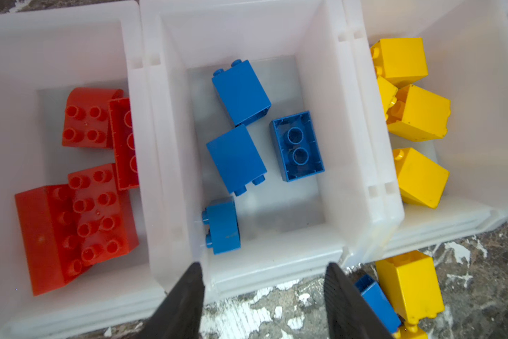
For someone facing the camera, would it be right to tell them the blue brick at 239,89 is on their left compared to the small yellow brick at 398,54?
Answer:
No
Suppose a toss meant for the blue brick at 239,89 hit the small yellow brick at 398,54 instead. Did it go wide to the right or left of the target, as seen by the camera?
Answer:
Right
